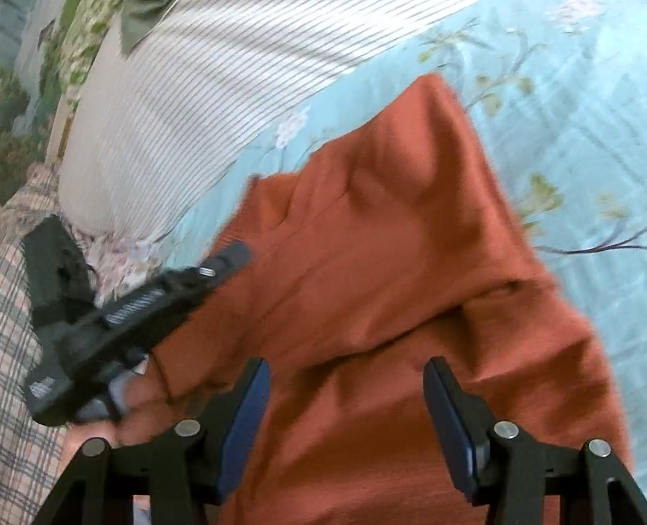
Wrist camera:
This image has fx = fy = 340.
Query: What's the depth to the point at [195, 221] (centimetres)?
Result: 60.3
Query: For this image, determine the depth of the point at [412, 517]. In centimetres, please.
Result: 12.7
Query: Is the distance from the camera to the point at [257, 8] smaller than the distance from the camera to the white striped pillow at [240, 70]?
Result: yes
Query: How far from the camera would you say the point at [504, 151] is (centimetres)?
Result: 20.3
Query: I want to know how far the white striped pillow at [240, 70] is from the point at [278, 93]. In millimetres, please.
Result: 69
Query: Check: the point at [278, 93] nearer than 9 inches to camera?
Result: no
